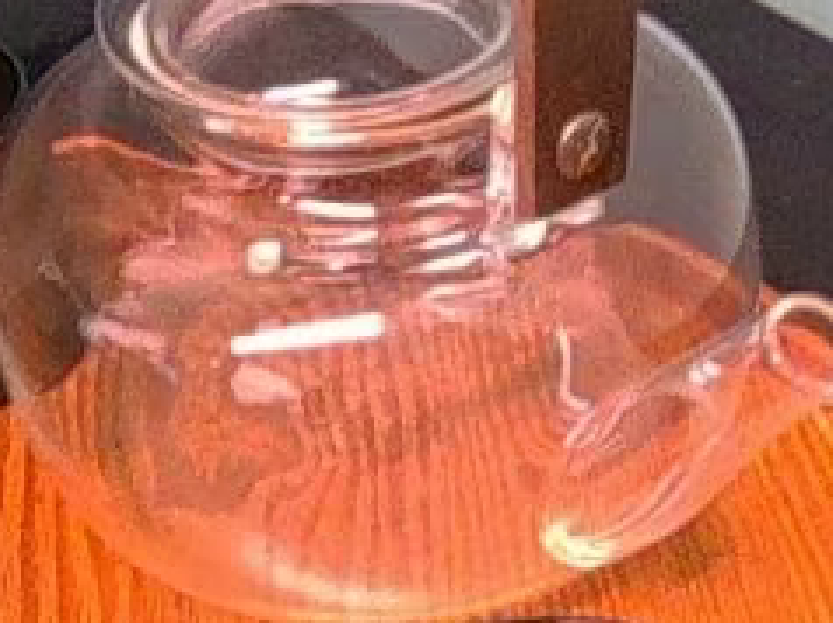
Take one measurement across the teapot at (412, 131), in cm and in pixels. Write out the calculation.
Actual size ≈ 13.0 cm
Edge pixels: (15, 131), (736, 131)
Apparent size = 736 - 15 = 721 px
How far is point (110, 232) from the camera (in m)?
0.223
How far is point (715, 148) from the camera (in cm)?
24.2
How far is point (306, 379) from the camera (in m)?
0.214
